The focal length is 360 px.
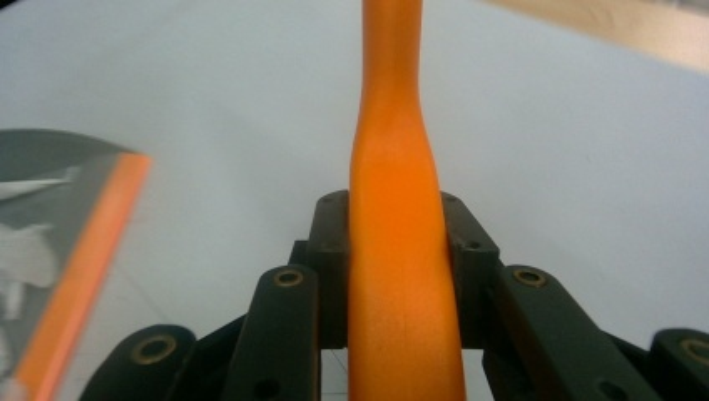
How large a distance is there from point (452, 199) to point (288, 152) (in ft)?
0.444

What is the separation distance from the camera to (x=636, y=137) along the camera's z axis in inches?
7.94

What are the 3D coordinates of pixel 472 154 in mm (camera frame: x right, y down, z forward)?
(67, -27, 205)

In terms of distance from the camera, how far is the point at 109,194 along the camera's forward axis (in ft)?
0.690

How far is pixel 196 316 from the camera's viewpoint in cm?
16.8

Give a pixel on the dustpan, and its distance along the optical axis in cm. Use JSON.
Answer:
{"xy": [52, 251], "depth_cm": 19.4}

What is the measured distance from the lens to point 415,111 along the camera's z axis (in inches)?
4.37

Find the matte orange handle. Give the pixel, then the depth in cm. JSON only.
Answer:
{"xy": [397, 151], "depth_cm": 9.9}

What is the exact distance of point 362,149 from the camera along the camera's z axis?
10.1 centimetres

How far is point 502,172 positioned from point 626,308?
0.083 m

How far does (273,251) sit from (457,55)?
0.596ft

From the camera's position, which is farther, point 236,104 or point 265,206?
point 236,104

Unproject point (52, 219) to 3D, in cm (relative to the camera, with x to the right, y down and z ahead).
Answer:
(-17.0, 1.0, 20.4)

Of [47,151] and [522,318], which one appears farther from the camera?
[47,151]

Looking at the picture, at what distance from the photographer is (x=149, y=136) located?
9.20 inches

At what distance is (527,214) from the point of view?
0.182 m

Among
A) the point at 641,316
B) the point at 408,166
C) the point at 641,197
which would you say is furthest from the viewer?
the point at 641,197

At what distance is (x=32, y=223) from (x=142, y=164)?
0.216 ft

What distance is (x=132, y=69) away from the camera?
0.271 meters
